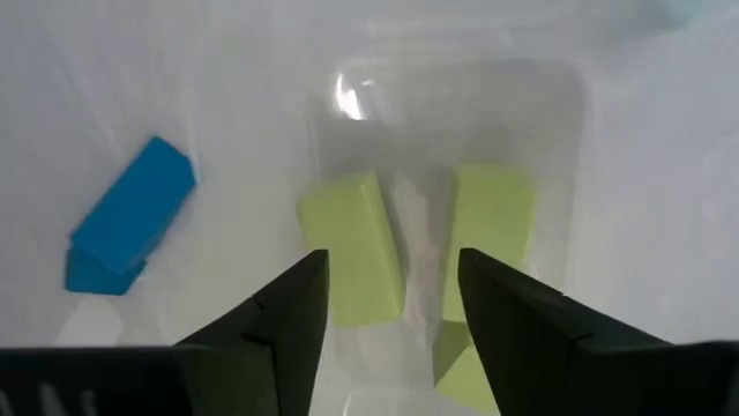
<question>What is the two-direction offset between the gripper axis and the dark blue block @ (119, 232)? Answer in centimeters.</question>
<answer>left: 13.3; down: 2.1</answer>
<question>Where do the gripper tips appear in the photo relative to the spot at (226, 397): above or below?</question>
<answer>above</answer>
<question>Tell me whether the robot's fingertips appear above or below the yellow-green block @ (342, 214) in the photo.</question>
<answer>below</answer>
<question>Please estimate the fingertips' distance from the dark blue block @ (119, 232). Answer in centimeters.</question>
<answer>15.2</answer>
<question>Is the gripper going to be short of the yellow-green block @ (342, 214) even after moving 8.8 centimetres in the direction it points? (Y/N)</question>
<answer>N</answer>
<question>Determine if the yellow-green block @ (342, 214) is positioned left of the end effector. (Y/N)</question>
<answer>Y</answer>
